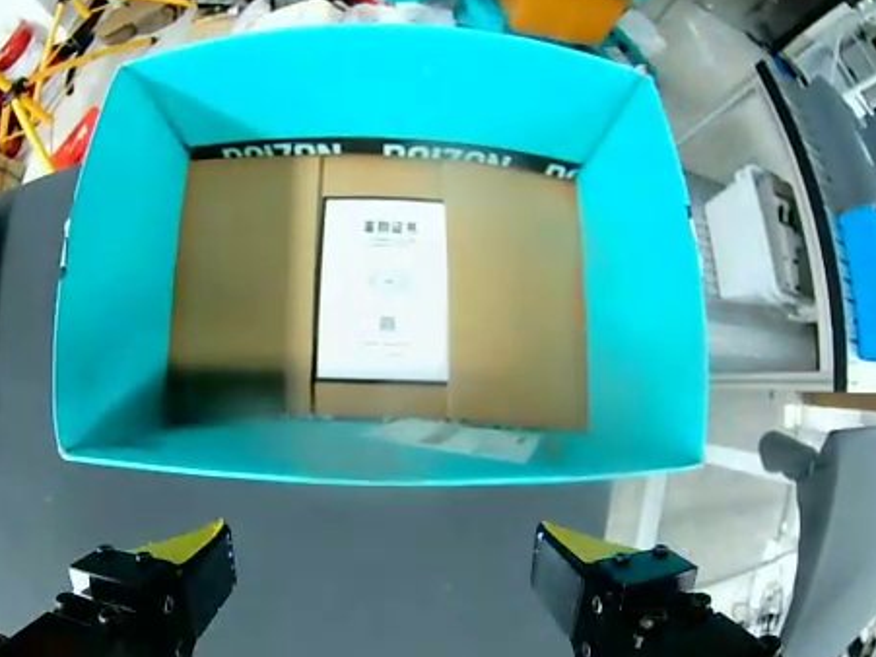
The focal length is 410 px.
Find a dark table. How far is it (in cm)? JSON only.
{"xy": [344, 646], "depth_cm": 35.2}
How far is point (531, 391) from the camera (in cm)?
34.6
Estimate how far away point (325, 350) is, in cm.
34.6
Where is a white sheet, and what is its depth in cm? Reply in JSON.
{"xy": [385, 290], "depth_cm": 34.7}
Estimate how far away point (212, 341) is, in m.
0.342
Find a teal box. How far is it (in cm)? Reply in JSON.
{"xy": [344, 448], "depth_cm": 23.6}
